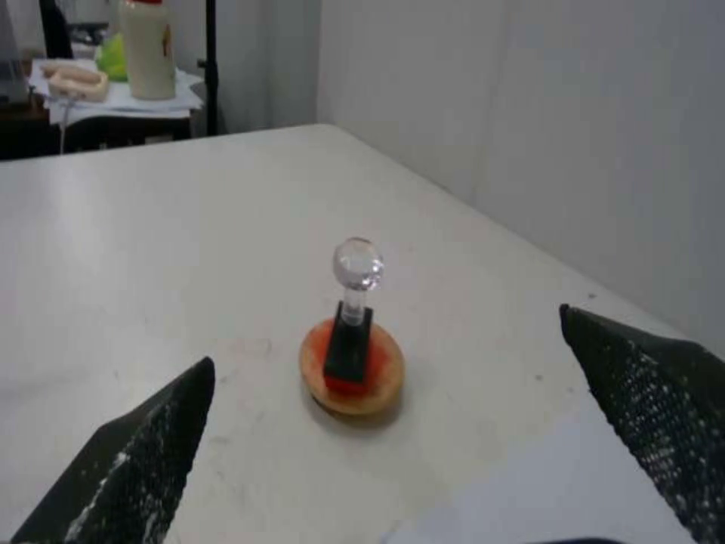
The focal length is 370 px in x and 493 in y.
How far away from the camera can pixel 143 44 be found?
0.739 metres
